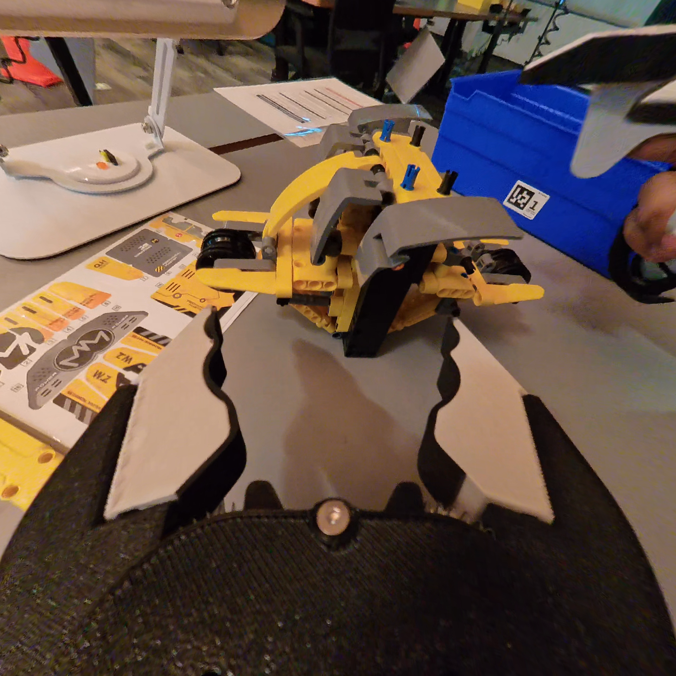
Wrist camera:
Q: How much greater is the camera distance to the spot at pixel 659,289 than to the model at 362,249? In centimeters, please. Round it. Number only.
A: 7
Q: how far away is the white stand at 110,190 from the camera in this shot
In centimeters, please. Round it. Number only.
A: 26
Q: Does the sticker sheet at 84,329 lie beyond 26 centimetres of the camera?
A: No.
Q: The blue bin at 530,153 is it farther from camera than the grey table at 548,384?
A: Yes.
Q: depth of the spot at pixel 406,310
In centimeters, please. Round it. Number only.
A: 20
Q: Is it the case that the spot at pixel 565,53 lies farther from the camera than the spot at pixel 123,213?
A: No.
Q: Which is closer to the camera if you compare the spot at pixel 536,207 and the spot at pixel 404,415?
A: spot at pixel 404,415
Q: Depth to the spot at pixel 375,513, please. In centimeters, please. Round it. Number only.
A: 5
